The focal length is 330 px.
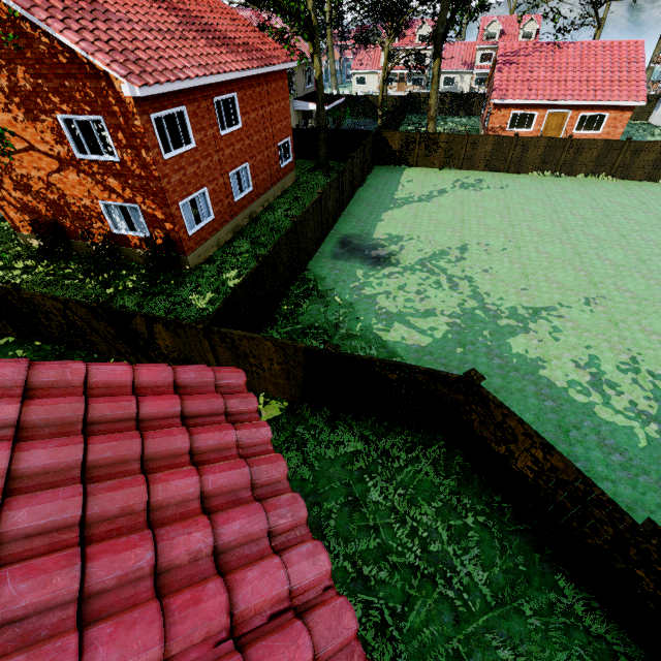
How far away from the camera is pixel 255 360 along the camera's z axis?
857 cm

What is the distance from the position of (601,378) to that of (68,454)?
1247 centimetres

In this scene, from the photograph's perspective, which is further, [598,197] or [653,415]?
[598,197]

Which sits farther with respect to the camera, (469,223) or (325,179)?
(325,179)

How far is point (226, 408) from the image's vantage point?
14.7 ft

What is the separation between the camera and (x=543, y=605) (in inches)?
229

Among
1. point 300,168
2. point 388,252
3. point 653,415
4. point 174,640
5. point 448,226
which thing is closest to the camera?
point 174,640

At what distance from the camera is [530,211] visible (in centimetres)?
1903

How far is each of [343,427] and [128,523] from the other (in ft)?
20.5

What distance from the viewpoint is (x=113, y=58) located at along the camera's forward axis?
32.9ft

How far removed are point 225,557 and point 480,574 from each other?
5581 millimetres

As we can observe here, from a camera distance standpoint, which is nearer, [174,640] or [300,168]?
[174,640]

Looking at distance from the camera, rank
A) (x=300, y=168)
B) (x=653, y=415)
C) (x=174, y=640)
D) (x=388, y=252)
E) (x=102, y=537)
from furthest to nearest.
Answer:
(x=300, y=168), (x=388, y=252), (x=653, y=415), (x=102, y=537), (x=174, y=640)

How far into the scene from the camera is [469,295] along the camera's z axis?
42.7 feet

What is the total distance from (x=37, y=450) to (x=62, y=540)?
2.82 ft

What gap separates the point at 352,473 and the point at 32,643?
633cm

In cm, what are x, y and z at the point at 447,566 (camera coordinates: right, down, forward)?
(227, 457, 639)

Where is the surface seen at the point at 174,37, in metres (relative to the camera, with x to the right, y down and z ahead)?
(-6.11, -11.43, 12.91)

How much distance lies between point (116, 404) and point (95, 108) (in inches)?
489

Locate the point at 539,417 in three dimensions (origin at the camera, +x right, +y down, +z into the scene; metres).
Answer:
(5.63, 2.35, 8.90)

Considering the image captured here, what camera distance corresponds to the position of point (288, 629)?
2.71 m

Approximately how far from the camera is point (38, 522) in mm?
2576

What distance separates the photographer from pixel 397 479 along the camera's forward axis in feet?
24.8
